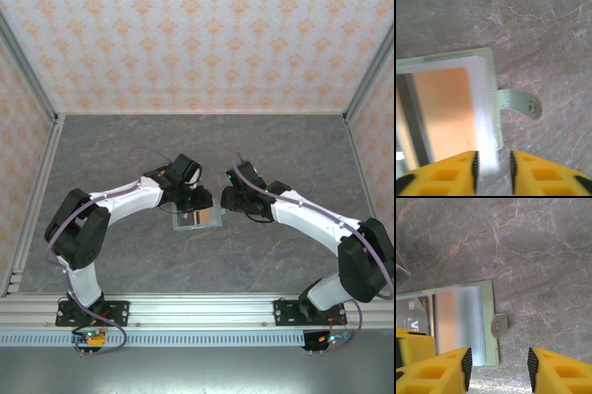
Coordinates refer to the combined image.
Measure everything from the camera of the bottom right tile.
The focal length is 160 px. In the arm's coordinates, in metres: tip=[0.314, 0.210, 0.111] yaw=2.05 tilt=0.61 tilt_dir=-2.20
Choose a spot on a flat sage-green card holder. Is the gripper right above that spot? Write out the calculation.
Flat sage-green card holder: pixel (488, 300)
Going straight down, the gripper lands at: (524, 331)
Gap right in the image ≈ -0.043 m
Gap up in the image ≈ 0.037 m
Image right, in the arm's axes = (cos(yaw), sin(yaw)) = (cos(2.05), sin(2.05)) = (-0.461, 0.887)
Image up, in the arm's axes = (-sin(yaw), cos(yaw)) = (-0.887, -0.461)
Move = gap right × image right + gap up × image up = -0.043 × (-0.461, 0.887) + 0.037 × (-0.887, -0.461) = (-0.013, -0.055) m
Target = tip + move = (0.314, 0.210) + (-0.013, -0.055) = (0.301, 0.155) m
Length of the move = √((-0.013)² + (-0.055)²) = 0.057 m
Lined up (within 0.02 m)? 0.057 ≥ 0.02, so no
